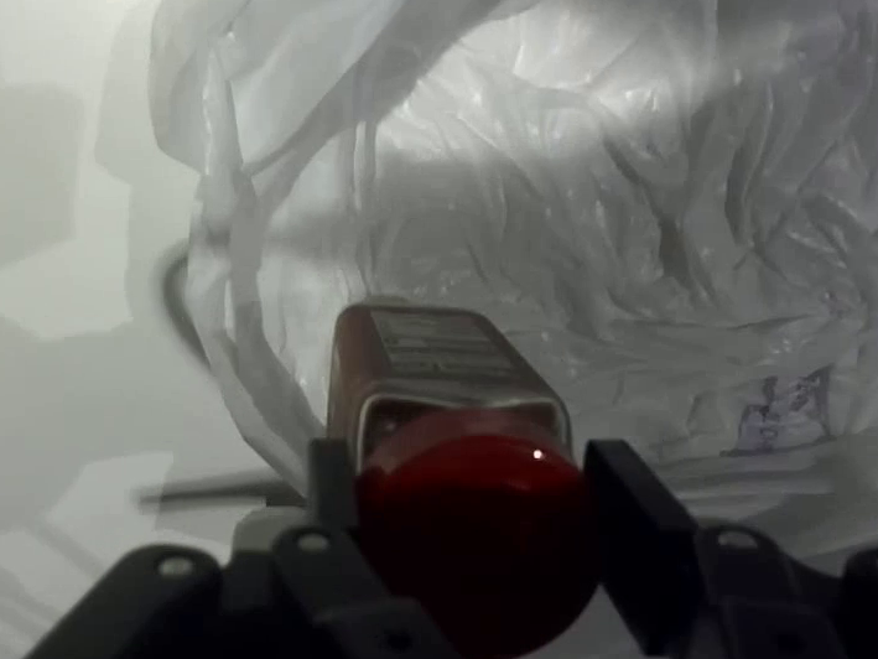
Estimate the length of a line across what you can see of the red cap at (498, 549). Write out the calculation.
Real span ~ 4.2 cm
Edges: (406, 425), (560, 631)
Span in the image = sqrt((560 - 406)**2 + (631 - 425)**2) = 257 px
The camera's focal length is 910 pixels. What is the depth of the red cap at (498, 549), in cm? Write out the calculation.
Depth = focal length * real span / span in the image = 910 * 4.2 / 257 = 14.9 cm
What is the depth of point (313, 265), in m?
0.28
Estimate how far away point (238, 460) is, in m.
0.32
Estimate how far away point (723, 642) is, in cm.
9.7
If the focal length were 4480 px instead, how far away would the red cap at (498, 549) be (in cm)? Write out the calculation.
Depth = focal length * real span / span in the image = 4480 * 4.2 / 257 = 73.2 cm
